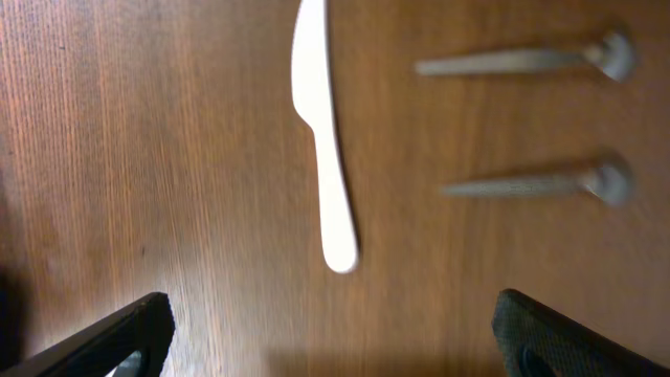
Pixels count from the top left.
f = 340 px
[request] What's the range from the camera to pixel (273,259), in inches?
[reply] 9
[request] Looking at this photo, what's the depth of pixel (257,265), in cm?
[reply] 23
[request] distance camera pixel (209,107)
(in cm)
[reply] 21
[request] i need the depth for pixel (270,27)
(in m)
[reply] 0.20
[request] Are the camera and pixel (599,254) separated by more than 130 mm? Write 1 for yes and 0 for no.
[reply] 1
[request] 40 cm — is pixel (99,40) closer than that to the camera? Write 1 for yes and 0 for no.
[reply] 1
